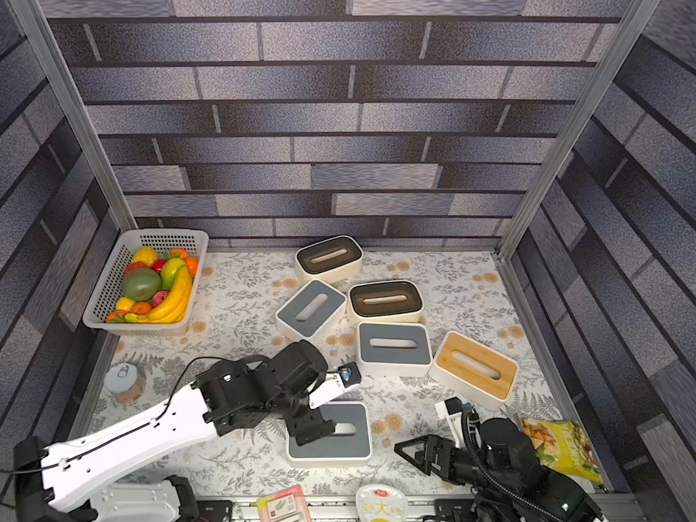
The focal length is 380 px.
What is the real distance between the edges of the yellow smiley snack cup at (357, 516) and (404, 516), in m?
0.083
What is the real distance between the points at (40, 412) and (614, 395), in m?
1.233
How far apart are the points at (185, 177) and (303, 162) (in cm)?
33.7
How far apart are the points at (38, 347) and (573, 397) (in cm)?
125.9
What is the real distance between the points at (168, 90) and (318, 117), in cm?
35.8
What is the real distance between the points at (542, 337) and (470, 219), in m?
0.402
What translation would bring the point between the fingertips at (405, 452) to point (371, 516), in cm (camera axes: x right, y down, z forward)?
-8.0, 8.5, -6.7
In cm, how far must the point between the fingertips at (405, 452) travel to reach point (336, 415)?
15.9
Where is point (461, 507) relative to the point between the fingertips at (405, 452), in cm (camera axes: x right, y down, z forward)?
11.7, 11.8, 1.7
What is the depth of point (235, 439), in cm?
86.0
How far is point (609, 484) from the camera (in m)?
0.846
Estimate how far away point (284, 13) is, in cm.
77.9
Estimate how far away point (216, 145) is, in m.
0.998
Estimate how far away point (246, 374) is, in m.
0.500
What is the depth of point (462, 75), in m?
0.874
